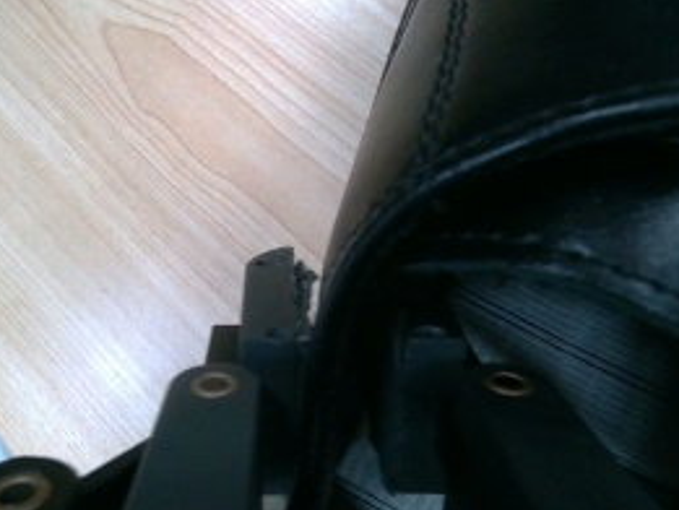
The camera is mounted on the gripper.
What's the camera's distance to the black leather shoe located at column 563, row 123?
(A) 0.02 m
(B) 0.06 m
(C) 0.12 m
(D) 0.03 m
(B)
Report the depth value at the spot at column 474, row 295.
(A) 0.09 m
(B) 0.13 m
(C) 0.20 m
(B)
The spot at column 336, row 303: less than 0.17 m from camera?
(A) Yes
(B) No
(A)
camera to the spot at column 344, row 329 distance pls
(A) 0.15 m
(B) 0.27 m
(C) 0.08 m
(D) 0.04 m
(C)
